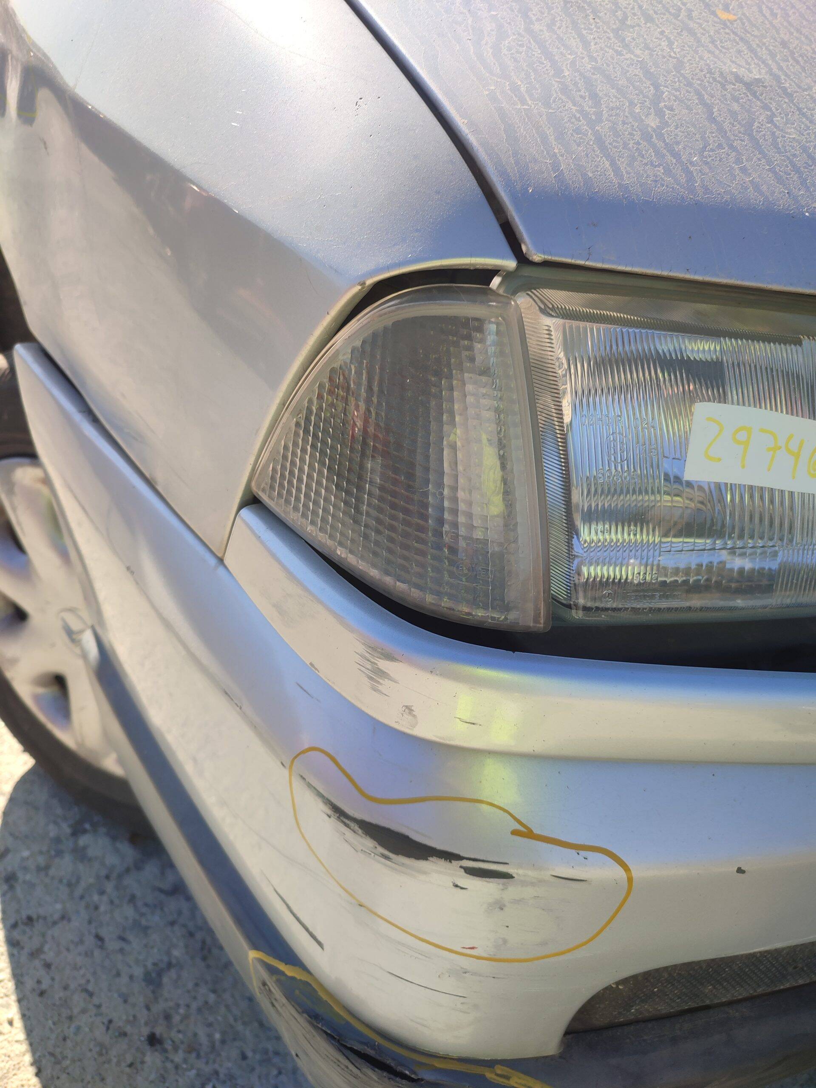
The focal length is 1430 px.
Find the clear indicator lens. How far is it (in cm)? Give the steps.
Pixel: (420, 457)
Endpoints: (384, 304), (459, 617)
Apparent size = sqrt((459 - 384)^2 + (617 - 304)^2) = 322 px
Real size ≈ 16.0 cm
Depth = focal length * real size / apparent size = 1430 * 16.0 / 322 = 71.1 cm
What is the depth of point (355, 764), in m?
0.712
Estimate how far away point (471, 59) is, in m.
0.761
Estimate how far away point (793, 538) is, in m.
0.739
